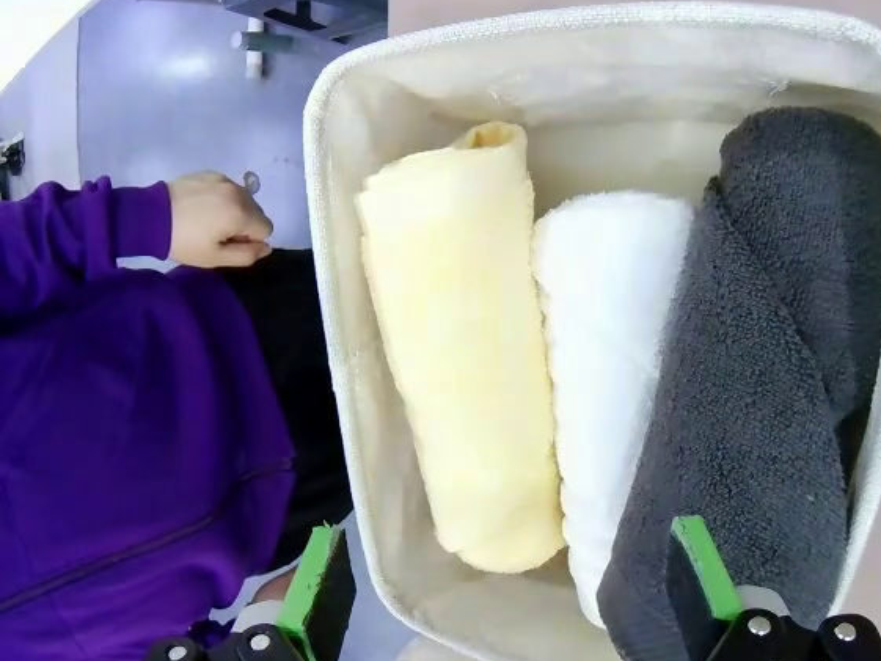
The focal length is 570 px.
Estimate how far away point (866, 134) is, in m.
0.148
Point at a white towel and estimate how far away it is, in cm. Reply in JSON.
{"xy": [608, 250], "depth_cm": 22.0}
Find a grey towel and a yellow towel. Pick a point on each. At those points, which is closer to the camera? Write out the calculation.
Grey towel: at (773, 338), depth ≈ 15.9 cm
Yellow towel: at (445, 212), depth ≈ 21.1 cm
Comparison: 15.9 < 21.1
Closer to the camera: grey towel
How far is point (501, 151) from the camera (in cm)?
21.2
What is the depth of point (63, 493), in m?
0.341
